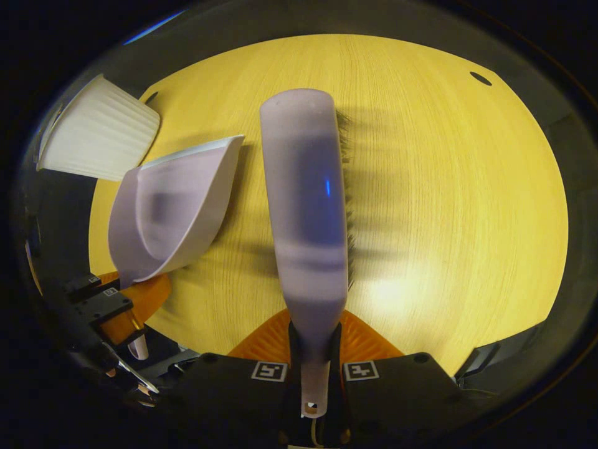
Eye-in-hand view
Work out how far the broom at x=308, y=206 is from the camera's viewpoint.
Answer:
approximately 0.080 metres
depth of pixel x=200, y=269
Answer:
approximately 0.199 metres
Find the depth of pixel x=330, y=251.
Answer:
approximately 0.084 metres
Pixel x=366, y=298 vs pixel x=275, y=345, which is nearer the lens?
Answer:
pixel x=275, y=345
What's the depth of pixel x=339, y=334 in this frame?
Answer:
approximately 0.094 metres
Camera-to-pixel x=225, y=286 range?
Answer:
approximately 0.191 metres
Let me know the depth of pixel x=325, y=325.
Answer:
approximately 0.094 metres
